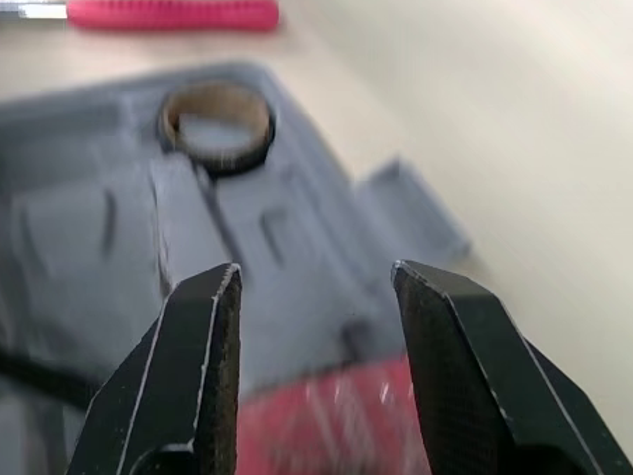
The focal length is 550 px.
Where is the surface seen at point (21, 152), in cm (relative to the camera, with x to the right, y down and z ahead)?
(-9.9, -2.9, 17.6)

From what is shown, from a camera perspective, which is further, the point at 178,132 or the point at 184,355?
the point at 178,132

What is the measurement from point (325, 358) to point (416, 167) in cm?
9.2

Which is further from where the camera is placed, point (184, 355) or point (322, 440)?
point (322, 440)

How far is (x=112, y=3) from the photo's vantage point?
237 mm

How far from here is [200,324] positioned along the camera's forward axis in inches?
2.77

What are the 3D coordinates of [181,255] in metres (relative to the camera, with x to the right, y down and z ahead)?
(-0.038, 0.005, 0.151)

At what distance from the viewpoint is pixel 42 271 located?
5.76 inches

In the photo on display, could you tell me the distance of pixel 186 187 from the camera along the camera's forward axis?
0.550 feet

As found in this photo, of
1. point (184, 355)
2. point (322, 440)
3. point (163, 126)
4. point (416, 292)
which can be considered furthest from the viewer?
point (163, 126)

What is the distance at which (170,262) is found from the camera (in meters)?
0.149

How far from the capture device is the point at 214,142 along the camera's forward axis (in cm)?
18.0

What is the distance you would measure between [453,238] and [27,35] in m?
0.202

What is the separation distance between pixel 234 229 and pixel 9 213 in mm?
69

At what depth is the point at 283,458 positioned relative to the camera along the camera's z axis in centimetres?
12.0

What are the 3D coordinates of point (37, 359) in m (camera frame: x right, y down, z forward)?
(-0.070, 0.030, 0.129)

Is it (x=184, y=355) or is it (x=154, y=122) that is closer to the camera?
(x=184, y=355)

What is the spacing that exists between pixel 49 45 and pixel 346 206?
159 mm

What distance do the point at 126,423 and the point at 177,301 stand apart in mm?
21

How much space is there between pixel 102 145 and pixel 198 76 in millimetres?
45

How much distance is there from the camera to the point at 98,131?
0.605ft

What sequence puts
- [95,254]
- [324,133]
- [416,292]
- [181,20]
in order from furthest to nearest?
[181,20] > [324,133] > [95,254] > [416,292]

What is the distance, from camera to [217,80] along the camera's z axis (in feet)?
0.663
